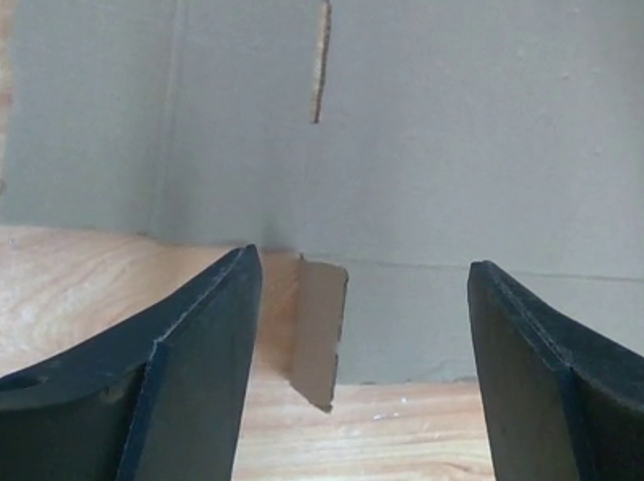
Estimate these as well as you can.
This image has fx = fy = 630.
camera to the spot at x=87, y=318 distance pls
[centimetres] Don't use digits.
twenty-seven centimetres
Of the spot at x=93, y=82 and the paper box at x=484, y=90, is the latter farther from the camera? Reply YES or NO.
YES
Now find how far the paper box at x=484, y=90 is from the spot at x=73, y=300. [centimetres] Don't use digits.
twenty-two centimetres
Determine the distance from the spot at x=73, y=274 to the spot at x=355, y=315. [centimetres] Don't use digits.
twelve centimetres
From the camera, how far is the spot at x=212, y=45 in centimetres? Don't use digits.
twenty-eight centimetres
